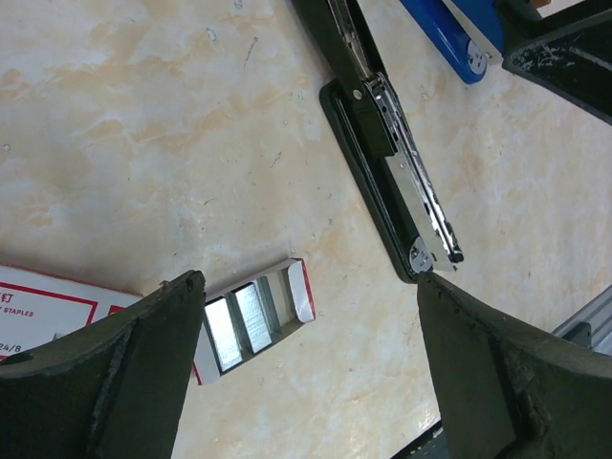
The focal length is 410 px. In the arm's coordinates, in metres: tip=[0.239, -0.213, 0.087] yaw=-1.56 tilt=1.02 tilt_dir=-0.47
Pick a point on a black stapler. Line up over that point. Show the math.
Black stapler: pixel (360, 104)
Spot straight below the gripper: (219, 266)
Error right in the image ≈ 0.075 m
Error up in the image ≈ 0.089 m
Image right, in the arm's axes = (cos(yaw), sin(yaw)) = (cos(-1.56), sin(-1.56)) = (0.011, -1.000)
Image up, in the arm's axes = (-sin(yaw), cos(yaw)) = (1.000, 0.011)
Move = error right × image right + error up × image up = 0.075 × (0.011, -1.000) + 0.089 × (1.000, 0.011) = (0.090, -0.074) m
Goal = tip + move = (0.239, -0.213) + (0.090, -0.074) = (0.329, -0.287) m
Length of the move = √(0.090² + (-0.074)²) = 0.117 m
Already lined up (within 0.02 m)? 0.117 ≥ 0.02, so no
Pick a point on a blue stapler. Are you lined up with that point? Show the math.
Blue stapler: pixel (459, 23)
Spot straight below the gripper: (219, 266)
Error right in the image ≈ 0.184 m
Error up in the image ≈ 0.171 m
Image right, in the arm's axes = (cos(yaw), sin(yaw)) = (cos(-1.56), sin(-1.56)) = (0.011, -1.000)
Image up, in the arm's axes = (-sin(yaw), cos(yaw)) = (1.000, 0.011)
Move = error right × image right + error up × image up = 0.184 × (0.011, -1.000) + 0.171 × (1.000, 0.011) = (0.173, -0.182) m
Goal = tip + move = (0.239, -0.213) + (0.173, -0.182) = (0.412, -0.395) m
Length of the move = √(0.173² + (-0.182)²) = 0.251 m
Lined up (within 0.02 m)? 0.251 ≥ 0.02, so no
